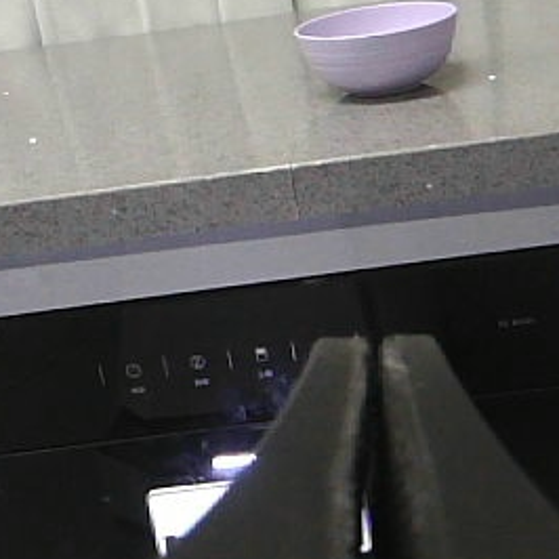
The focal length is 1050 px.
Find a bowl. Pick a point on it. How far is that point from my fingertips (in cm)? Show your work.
Where the fingertips would meet: at (378, 415), depth ≈ 12.0 cm
Bowl: at (370, 49), depth ≈ 78.6 cm
Forward = object depth - fingertip depth = 78.6 - 12.0 = 66.6 cm
Right of the fingertips ≈ -0.5 cm
Down from the fingertips ≈ -10.9 cm
Straight-line distance = √(forward² + right² + down²) = √(66.6² + (-0.5)² + (-10.9)²) = 67.5 cm
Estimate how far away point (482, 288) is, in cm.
73.9
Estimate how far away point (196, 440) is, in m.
0.78
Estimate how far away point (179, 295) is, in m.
0.74
